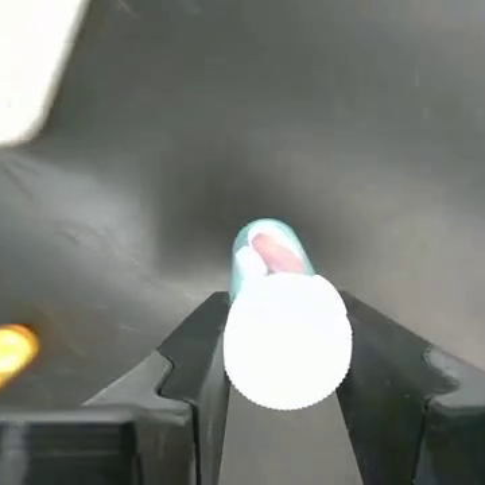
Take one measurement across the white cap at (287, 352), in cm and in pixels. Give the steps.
True size: about 2.6 cm
Opposite edges: (287, 274), (287, 408)
Apparent size = 408 - 274 = 134 px
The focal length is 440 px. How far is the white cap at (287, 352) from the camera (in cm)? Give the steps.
Depth = focal length * true size / apparent size = 440 * 2.6 / 134 = 8.5 cm
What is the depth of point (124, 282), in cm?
23.2
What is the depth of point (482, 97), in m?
0.22
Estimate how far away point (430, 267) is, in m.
0.23
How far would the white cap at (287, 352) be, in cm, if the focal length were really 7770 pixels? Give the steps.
Depth = focal length * true size / apparent size = 7770 * 2.6 / 134 = 150.8 cm
